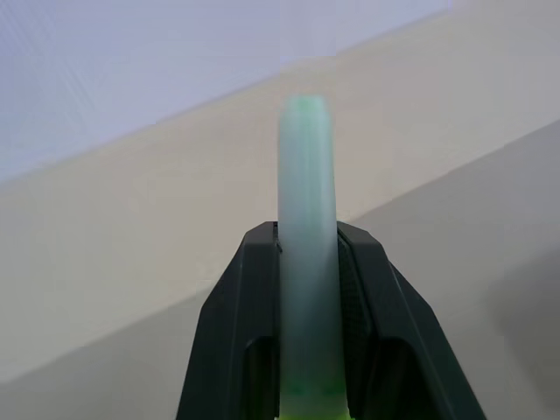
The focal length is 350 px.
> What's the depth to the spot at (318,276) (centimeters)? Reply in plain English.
The range from the camera to the spot at (318,276) is 7 cm.
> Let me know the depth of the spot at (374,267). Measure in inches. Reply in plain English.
The camera is separated from the spot at (374,267) by 3 in.
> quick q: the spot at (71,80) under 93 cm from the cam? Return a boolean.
true
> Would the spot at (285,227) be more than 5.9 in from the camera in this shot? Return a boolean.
false
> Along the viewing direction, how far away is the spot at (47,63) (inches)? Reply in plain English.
The spot at (47,63) lies at roughly 17 in from the camera.
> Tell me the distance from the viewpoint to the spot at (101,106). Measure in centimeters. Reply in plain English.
Along the camera's viewing axis, the spot at (101,106) is 47 cm out.
